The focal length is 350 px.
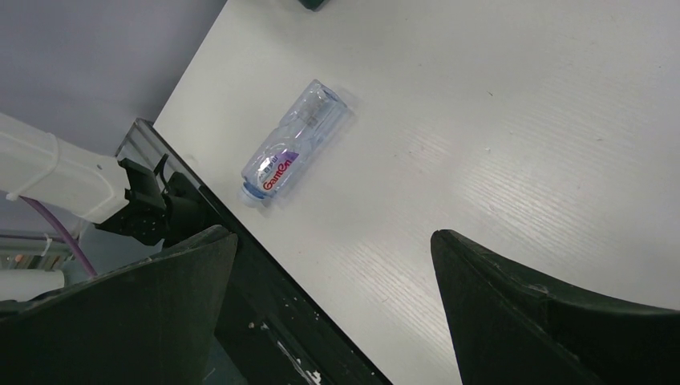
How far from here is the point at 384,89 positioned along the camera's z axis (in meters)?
0.42

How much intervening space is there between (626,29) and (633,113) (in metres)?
0.08

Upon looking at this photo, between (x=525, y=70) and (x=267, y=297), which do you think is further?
(x=267, y=297)

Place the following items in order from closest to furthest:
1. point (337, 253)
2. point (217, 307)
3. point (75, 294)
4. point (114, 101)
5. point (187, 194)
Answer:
point (75, 294)
point (217, 307)
point (337, 253)
point (187, 194)
point (114, 101)

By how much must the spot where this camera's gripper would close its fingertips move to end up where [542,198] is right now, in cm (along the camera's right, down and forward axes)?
(19.3, -1.1, 16.9)

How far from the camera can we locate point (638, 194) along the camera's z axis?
0.28 m

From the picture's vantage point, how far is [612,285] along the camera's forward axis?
281 mm

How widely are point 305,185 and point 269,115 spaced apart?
13.3 cm

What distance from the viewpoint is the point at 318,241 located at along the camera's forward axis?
1.395 feet

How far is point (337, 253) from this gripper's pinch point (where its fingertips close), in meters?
0.27

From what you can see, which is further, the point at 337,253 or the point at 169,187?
the point at 169,187

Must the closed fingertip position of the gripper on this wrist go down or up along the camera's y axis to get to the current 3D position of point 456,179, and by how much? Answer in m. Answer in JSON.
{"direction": "up", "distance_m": 0.030}

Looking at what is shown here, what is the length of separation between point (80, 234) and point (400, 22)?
2.353ft

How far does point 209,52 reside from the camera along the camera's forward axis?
61.2 cm

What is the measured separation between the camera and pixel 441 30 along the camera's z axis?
40.4 centimetres

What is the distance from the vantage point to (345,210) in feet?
1.37

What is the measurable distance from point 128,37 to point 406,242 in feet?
1.90

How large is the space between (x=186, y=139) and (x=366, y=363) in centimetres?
46.0

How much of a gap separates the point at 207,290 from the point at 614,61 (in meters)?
0.39

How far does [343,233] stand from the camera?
411 mm

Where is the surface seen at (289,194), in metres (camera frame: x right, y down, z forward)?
(-0.064, 0.005, 0.462)

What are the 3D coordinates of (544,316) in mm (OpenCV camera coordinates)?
(42, 25, 69)

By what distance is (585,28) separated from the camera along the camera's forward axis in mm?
330

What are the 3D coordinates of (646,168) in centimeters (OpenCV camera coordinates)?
(25.9, -1.8, 28.6)

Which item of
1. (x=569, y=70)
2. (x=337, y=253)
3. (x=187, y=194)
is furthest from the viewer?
(x=187, y=194)

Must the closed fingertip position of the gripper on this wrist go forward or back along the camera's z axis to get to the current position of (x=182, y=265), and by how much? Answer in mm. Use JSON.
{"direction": "back", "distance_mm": 49}

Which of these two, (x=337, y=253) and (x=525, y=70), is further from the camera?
(x=337, y=253)
